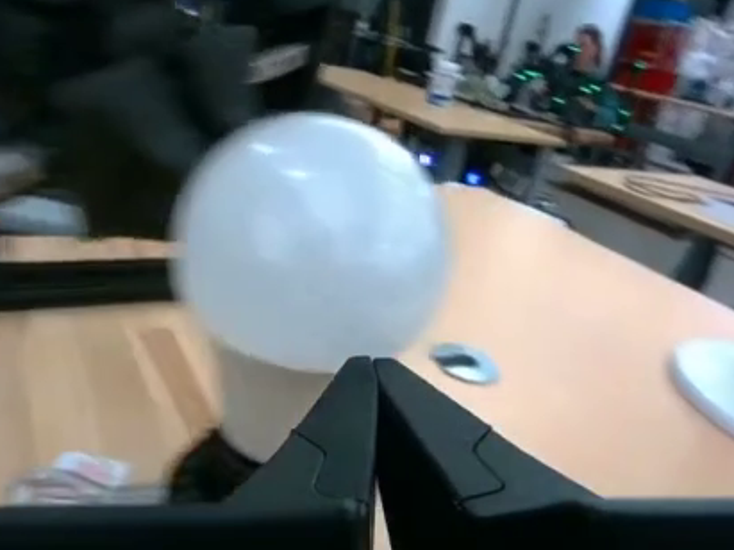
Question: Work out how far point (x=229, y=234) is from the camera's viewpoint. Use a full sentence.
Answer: Point (x=229, y=234) lies at roughly 12.2 cm from the camera.

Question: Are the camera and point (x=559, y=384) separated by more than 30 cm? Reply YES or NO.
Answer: YES

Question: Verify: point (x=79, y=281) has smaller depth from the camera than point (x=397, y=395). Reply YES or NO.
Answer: NO

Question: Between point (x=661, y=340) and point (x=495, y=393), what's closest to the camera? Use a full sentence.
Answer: Looking at point (x=661, y=340) and point (x=495, y=393), the camera sits closer to point (x=495, y=393).

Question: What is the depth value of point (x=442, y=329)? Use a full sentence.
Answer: Seen from the camera, point (x=442, y=329) lies at a depth of 70.1 cm.

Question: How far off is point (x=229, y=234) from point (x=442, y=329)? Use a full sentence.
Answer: Measured in 3D, the distance from point (x=442, y=329) to point (x=229, y=234) is 59.5 cm.

